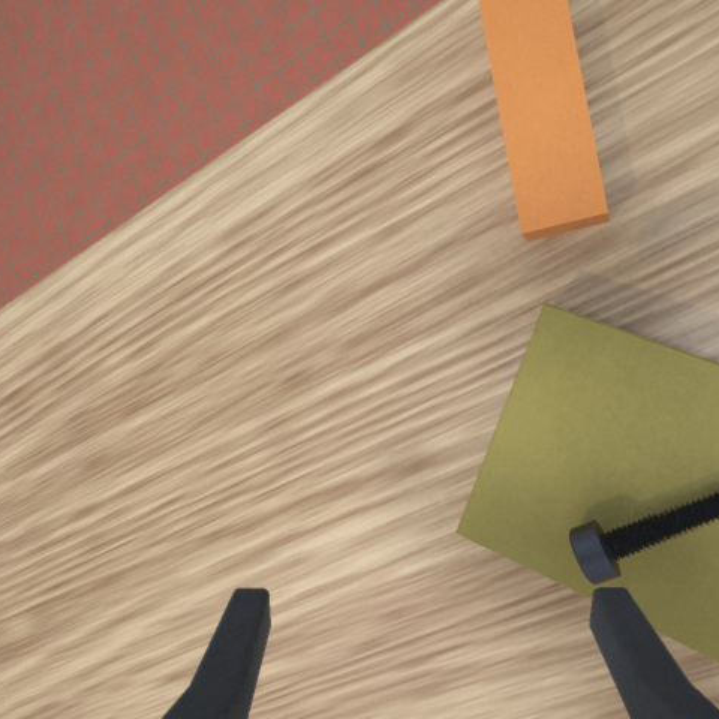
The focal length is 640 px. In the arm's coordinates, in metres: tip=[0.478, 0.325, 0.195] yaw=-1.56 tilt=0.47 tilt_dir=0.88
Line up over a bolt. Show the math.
Bolt: pixel (647, 532)
Spot straight below the gripper: (515, 501)
Gap right in the image: about 0.044 m
Gap up in the image: about -0.003 m
Image right, in the arm's axes = (cos(yaw), sin(yaw)) = (cos(-1.56), sin(-1.56)) = (0.011, -1.000)
Image up, in the arm's axes = (-sin(yaw), cos(yaw)) = (1.000, 0.011)
Move = gap right * image right + gap up * image up = 0.044 * (0.011, -1.000) + (-0.003) * (1.000, 0.011) = (-0.003, -0.044) m
Goal = tip + move = (0.478, 0.325) + (-0.003, -0.044) = (0.475, 0.281) m
Length of the move = sqrt((-0.003)^2 + (-0.044)^2) = 0.044 m
Lined up before the move (within 0.02 m)? 0.044 >= 0.02, so no
